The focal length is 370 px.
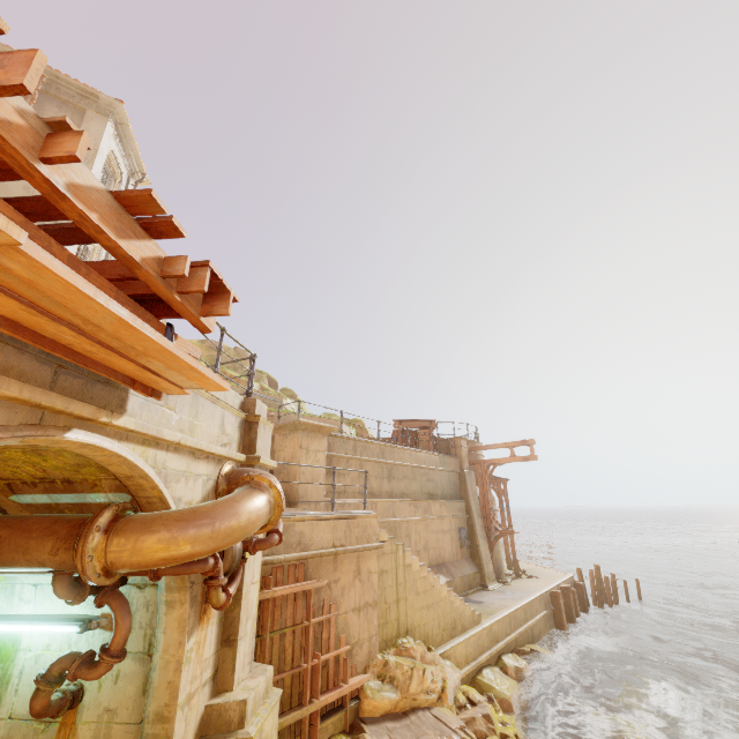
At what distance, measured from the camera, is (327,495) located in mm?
11812

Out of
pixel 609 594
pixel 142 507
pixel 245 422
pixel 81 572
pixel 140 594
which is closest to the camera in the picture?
pixel 81 572

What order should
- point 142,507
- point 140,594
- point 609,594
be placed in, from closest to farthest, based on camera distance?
1. point 142,507
2. point 140,594
3. point 609,594

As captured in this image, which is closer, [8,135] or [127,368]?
[8,135]

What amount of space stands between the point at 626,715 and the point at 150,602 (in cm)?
1289

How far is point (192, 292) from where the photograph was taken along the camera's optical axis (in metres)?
2.92

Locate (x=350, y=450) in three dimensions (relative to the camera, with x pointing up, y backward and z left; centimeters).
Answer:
(-289, -1312, 68)

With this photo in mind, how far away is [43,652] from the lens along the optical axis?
13.8ft

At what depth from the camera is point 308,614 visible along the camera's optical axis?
6809 mm

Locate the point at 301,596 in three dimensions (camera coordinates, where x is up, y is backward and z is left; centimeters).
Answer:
(-425, -692, 127)

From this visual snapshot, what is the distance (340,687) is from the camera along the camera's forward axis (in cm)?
696

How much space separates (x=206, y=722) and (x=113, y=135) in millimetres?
19209

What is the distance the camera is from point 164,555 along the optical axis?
3.44 meters

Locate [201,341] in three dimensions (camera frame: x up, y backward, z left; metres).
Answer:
(2.51, -32.84, 14.93)

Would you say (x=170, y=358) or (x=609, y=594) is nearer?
(x=170, y=358)

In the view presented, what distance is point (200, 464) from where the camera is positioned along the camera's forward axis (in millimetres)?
4598

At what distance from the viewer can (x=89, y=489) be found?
12.7ft

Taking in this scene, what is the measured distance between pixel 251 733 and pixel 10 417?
15.3ft

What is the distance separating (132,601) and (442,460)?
602 inches

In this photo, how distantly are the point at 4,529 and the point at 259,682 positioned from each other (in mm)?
3708

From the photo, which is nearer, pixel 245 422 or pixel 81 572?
pixel 81 572

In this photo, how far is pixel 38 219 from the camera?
247 cm

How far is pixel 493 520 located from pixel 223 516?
17.8 meters
